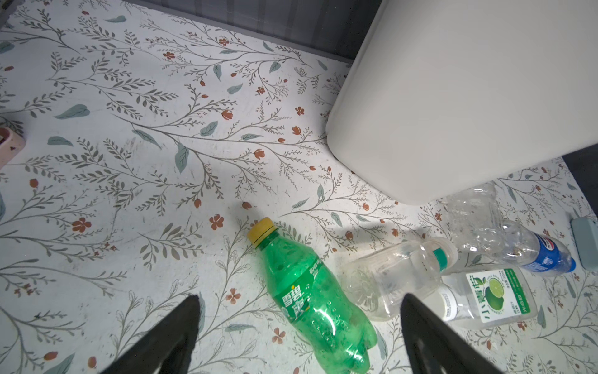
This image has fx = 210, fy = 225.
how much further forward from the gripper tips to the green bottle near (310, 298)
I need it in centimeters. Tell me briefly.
6.7 centimeters forward.
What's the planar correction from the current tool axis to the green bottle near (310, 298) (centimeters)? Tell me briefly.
Move 1.2 centimeters right and 8.2 centimeters down.
